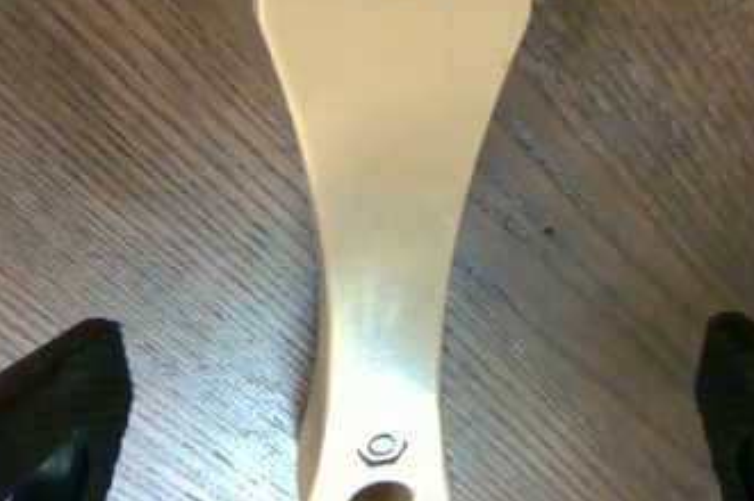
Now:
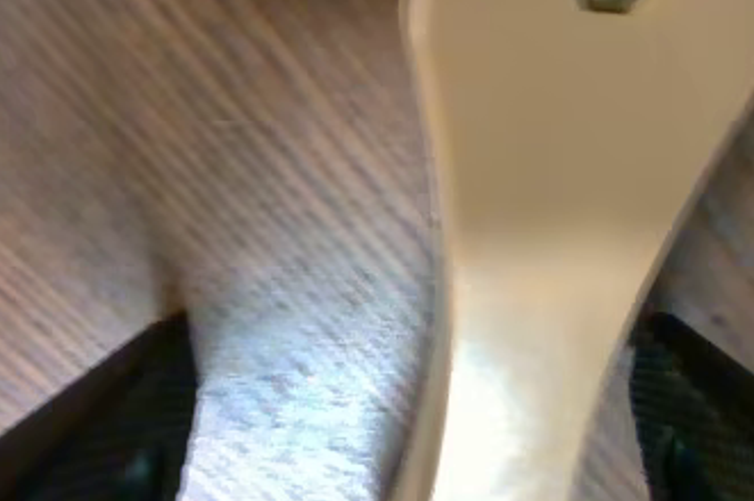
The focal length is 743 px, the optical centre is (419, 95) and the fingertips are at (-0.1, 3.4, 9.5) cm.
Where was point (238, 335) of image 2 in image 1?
[159, 291]
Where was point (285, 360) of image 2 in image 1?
[202, 308]
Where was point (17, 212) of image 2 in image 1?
out of view
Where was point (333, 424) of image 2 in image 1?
[249, 359]
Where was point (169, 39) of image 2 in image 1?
[73, 47]
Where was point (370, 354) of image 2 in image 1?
[272, 293]
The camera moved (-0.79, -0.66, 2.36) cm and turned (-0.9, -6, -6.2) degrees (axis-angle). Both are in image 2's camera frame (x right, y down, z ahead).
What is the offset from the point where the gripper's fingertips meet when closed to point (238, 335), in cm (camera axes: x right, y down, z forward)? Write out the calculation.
Match in image 1: (159, 291)
Lens distortion: small
With the camera's turn undone = (159, 291) rotated by (0.9, 6, 6.2) degrees = (226, 249)
Parallax in y = 249 - 335 = -86 px
Pixels from centre = 249 - 95 = 154 px
Depth = (focal length * move down - pixels from centre * move ahead) / parallax = (743 * (-0.66) - 154 * 2.36) / (-86) = (-490.38 - 363.44) / (-86) = -853.82 / (-86) = 9.9 cm
Right of the camera = (x - centre x) * depth / focal length = (238 - 419) * 9.9 / 743 = -2.4 cm
Down from the camera = (y - centre y) * depth / focal length = (335 - 95) * 9.9 / 743 = 3.2 cm
From the fingertips = (right, down, depth) - fingertips = (-2.4, 3.2, 9.9) - (-0.1, 3.4, 9.5) = (-2.3, -0.2, 0.4) cm
Between the fingers? maybe
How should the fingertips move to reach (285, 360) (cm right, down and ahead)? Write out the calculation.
Match in image 1: (202, 308)
Lens distortion: small
With the camera's turn undone = (202, 308) rotated by (0.9, 6, 6.2) degrees = (265, 270)
Parallax in y = 270 - 360 = -90 px
Pixels from centre = 270 - 95 = 175 px
Depth = (focal length * move down - pixels from centre * move ahead) / parallax = (743 * (-0.66) - 175 * 2.36) / (-90) = (-490.38 - 413) / (-90) = -903.38 / (-90) = 10.0 cm
Right of the camera = (x - centre x) * depth / focal length = (285 - 419) * 10.0 / 743 = -1.8 cm
Down from the camera = (y - centre y) * depth / focal length = (360 - 95) * 10.0 / 743 = 3.6 cm
From the fingertips = (right, down, depth) - fingertips = (-1.8, 3.6, 10.0) - (-0.1, 3.4, 9.5) = (-1.7, 0.2, 0.5) cm
Between the fingers? yes
